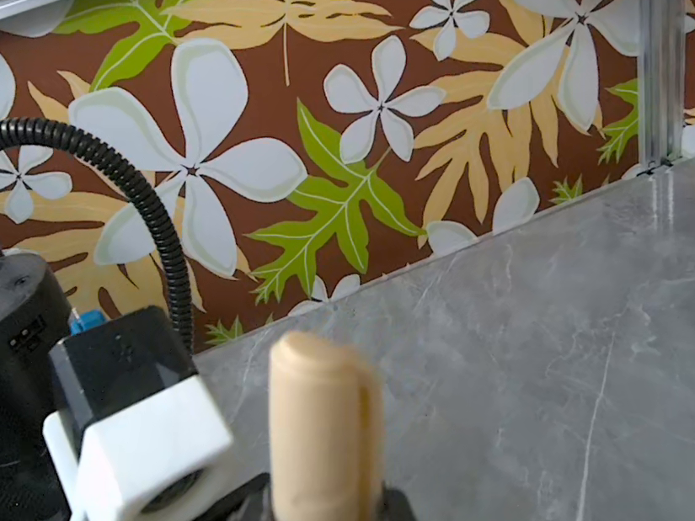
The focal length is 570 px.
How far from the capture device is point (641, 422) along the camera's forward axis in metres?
0.47

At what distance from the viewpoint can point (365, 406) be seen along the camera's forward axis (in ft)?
0.27

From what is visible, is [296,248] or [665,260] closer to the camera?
[665,260]

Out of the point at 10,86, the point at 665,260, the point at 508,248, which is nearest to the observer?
the point at 10,86

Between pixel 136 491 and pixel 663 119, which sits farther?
pixel 663 119

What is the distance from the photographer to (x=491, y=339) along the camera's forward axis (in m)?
0.58

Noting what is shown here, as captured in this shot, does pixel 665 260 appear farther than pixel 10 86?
Yes

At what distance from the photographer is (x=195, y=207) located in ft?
2.14

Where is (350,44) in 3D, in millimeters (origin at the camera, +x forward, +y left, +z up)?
(618, -3, 228)

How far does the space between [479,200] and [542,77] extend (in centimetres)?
16.6

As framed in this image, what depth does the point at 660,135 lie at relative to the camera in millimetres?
774

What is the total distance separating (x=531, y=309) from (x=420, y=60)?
289 millimetres

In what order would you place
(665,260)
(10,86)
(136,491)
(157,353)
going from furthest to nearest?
1. (665,260)
2. (10,86)
3. (157,353)
4. (136,491)

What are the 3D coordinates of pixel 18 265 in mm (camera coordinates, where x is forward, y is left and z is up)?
(220, 131, -1)

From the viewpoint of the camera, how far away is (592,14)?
2.282ft

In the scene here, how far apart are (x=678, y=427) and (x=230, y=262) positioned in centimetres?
47.6

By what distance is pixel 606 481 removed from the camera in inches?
17.45

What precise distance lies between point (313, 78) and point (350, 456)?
585 millimetres

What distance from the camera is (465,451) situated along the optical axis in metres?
0.49

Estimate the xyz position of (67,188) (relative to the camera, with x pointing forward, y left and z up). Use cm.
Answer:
(59.4, 30.4, 7.4)

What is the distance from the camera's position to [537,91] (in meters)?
0.72

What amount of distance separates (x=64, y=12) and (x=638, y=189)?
676mm

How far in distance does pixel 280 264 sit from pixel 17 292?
1.711 ft
